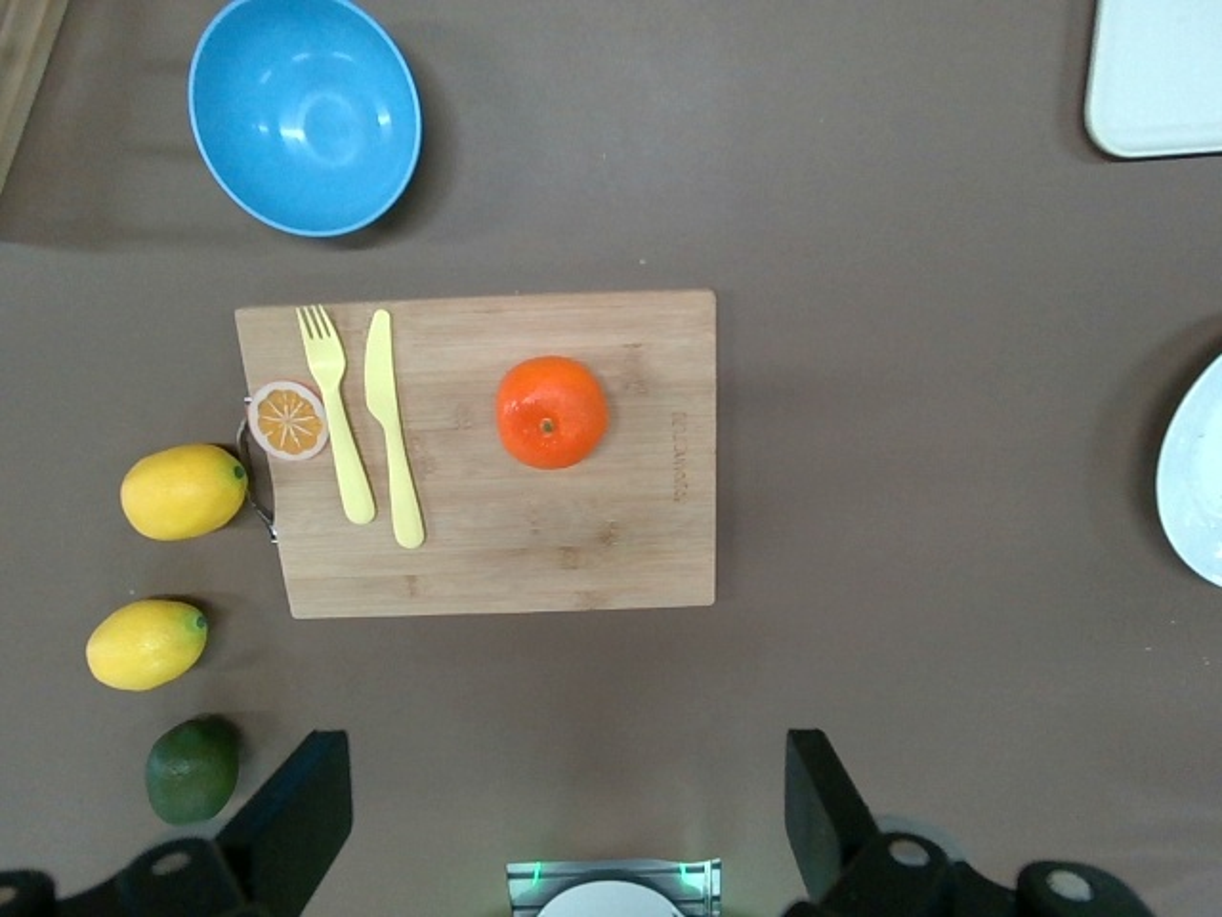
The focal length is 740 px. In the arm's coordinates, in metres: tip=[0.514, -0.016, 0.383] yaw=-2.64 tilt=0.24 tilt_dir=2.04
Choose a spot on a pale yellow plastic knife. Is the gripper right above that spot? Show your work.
Pale yellow plastic knife: pixel (379, 352)
Going straight down, the gripper lands at: (603, 390)
Error right in the picture: about -0.154 m
Error up in the picture: about 0.024 m
Picture right, in the arm's axes = (cos(yaw), sin(yaw)) = (cos(-2.64), sin(-2.64)) = (-0.877, -0.481)
Picture up, in the arm's axes = (-sin(yaw), cos(yaw)) = (0.481, -0.877)
Move = error right * picture right + error up * picture up = -0.154 * (-0.877, -0.481) + 0.024 * (0.481, -0.877) = (0.147, 0.053) m
Target = tip + move = (0.514, -0.016) + (0.147, 0.053) = (0.661, 0.037) m
Length of the move = sqrt(0.147^2 + 0.053^2) = 0.156 m
Lined up (within 0.02 m)? 0.156 >= 0.02, so no
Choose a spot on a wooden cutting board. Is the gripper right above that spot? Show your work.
Wooden cutting board: pixel (613, 530)
Going straight down, the gripper lands at: (603, 390)
Error right in the picture: about 0.004 m
Error up in the picture: about -0.113 m
Picture right, in the arm's axes = (cos(yaw), sin(yaw)) = (cos(-2.64), sin(-2.64)) = (-0.877, -0.481)
Picture up, in the arm's axes = (-sin(yaw), cos(yaw)) = (0.481, -0.877)
Move = error right * picture right + error up * picture up = 0.004 * (-0.877, -0.481) + (-0.113) * (0.481, -0.877) = (-0.058, 0.097) m
Target = tip + move = (0.514, -0.016) + (-0.058, 0.097) = (0.456, 0.081) m
Length of the move = sqrt((-0.058)^2 + 0.097^2) = 0.113 m
Lined up (within 0.02 m)? 0.113 >= 0.02, so no
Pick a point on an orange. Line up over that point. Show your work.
Orange: pixel (548, 400)
Going straight down, the gripper lands at: (603, 390)
Error right in the picture: about -0.034 m
Error up in the picture: about 0.000 m
Picture right, in the arm's axes = (cos(yaw), sin(yaw)) = (cos(-2.64), sin(-2.64)) = (-0.877, -0.481)
Picture up, in the arm's axes = (-sin(yaw), cos(yaw)) = (0.481, -0.877)
Move = error right * picture right + error up * picture up = -0.034 * (-0.877, -0.481) + 0.000 * (0.481, -0.877) = (0.030, 0.016) m
Target = tip + move = (0.514, -0.016) + (0.030, 0.016) = (0.544, 0.000) m
Length of the move = sqrt(0.030^2 + 0.016^2) = 0.034 m
Already lined up (within 0.02 m)? 0.034 >= 0.02, so no
